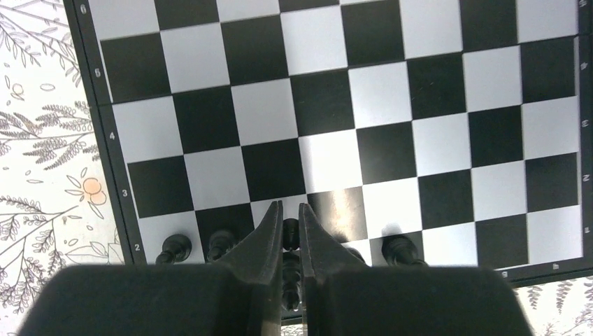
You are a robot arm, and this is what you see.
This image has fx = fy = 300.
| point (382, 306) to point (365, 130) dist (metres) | 0.142 |
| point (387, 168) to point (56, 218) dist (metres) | 0.200 |
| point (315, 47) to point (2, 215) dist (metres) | 0.211 |
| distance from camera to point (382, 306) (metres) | 0.031 |
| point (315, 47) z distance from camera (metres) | 0.159 |
